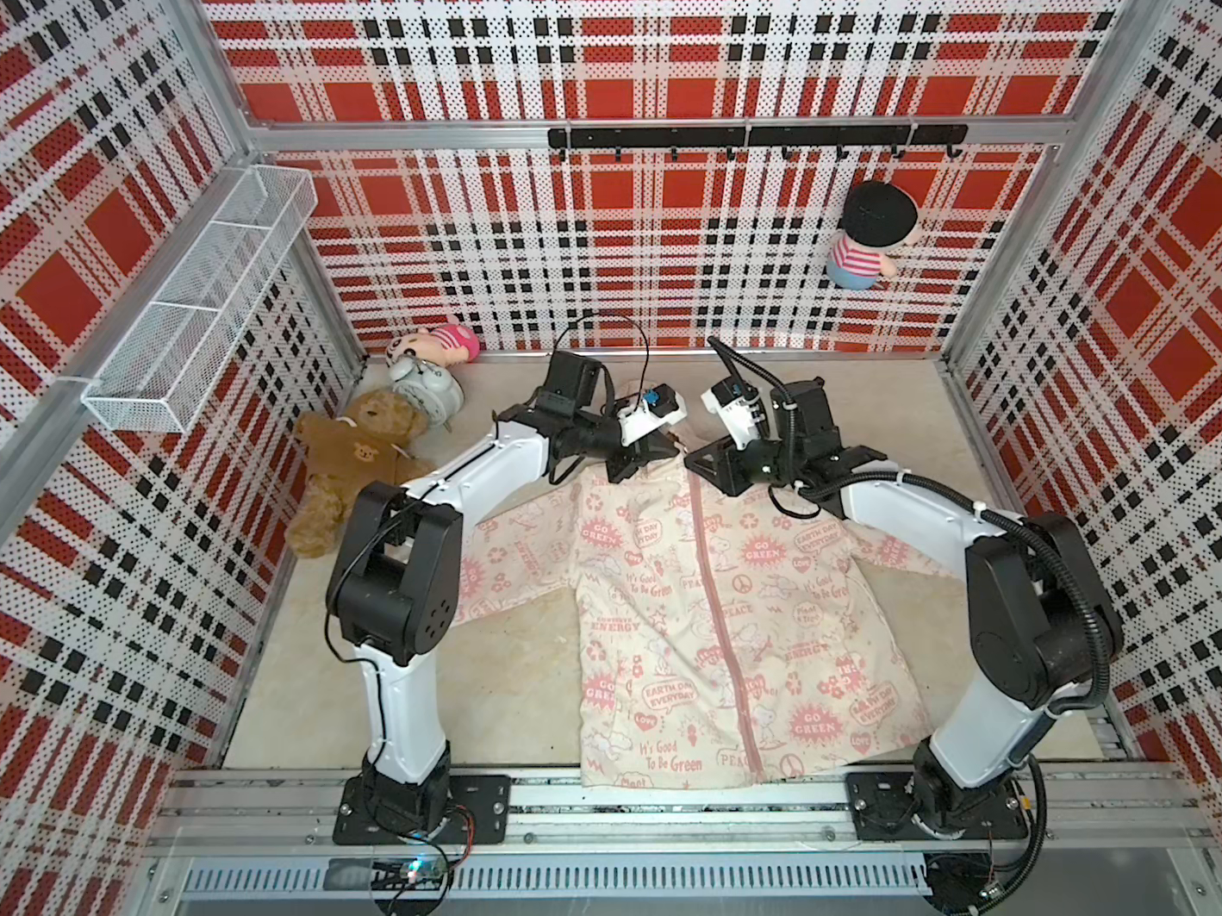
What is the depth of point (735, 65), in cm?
85.9
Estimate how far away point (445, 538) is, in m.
0.506
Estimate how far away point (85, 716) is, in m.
0.654
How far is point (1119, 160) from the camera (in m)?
0.865
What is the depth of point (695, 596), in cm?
92.7
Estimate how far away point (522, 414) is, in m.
0.718
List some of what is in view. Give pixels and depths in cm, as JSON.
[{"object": "black-haired striped doll", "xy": [877, 215], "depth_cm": 94.2}, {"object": "white wire mesh basket", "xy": [158, 375], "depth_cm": 69.7}]
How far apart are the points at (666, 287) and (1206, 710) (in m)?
0.954
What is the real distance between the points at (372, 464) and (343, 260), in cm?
37.3
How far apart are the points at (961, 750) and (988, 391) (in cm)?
75.0
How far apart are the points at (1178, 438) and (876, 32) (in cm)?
63.6
